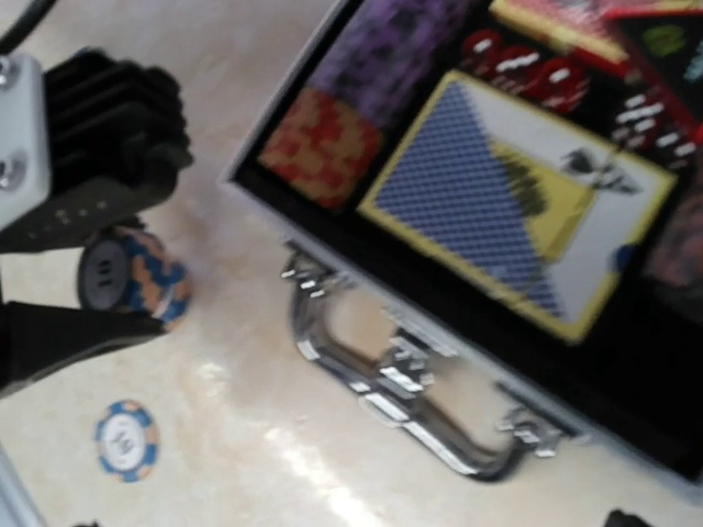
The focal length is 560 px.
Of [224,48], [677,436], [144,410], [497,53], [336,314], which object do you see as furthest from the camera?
[224,48]

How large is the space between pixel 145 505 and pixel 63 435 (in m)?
0.067

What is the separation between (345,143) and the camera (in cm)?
20.0

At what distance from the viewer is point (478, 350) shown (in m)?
0.174

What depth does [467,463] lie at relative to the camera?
7.43 inches

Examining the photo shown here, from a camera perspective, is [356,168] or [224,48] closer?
[356,168]

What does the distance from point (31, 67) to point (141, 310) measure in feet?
0.380

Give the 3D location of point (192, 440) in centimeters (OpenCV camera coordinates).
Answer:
(-7.0, 8.1, 24.4)

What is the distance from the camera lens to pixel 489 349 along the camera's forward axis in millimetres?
173

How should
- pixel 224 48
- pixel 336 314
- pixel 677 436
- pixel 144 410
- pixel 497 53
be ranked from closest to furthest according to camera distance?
pixel 677 436
pixel 497 53
pixel 336 314
pixel 144 410
pixel 224 48

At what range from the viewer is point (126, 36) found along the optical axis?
1.040 ft

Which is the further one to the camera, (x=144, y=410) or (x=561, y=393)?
(x=144, y=410)

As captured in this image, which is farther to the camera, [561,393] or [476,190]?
[476,190]

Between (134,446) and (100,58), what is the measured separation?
7.93 inches

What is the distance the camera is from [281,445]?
8.95 inches

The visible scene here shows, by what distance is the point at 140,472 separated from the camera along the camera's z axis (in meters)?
0.250

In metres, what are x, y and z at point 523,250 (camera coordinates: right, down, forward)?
(0.059, -0.004, 0.182)

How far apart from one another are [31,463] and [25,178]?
25.0 cm

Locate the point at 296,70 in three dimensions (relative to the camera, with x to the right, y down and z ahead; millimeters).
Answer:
(-20, -79, 221)

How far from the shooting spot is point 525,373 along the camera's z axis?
0.167 meters

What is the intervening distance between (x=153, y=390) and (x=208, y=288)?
2.25 inches

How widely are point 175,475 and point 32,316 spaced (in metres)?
0.125

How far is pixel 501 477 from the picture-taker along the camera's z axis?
17.8 centimetres
